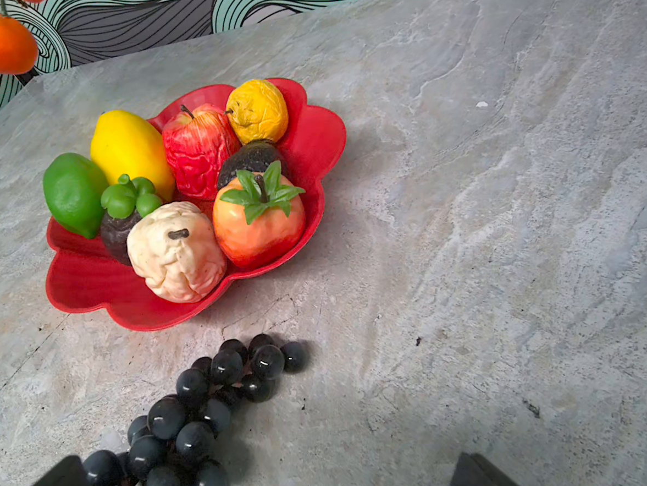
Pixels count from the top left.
**Tapping the apple on its left edge sends it which way, away from the centre or toward the centre of the image?**
Toward the centre

**If you push the apple sideways from its left side, as seen from the camera, does it move toward the gripper or away from the gripper?**
Toward the gripper

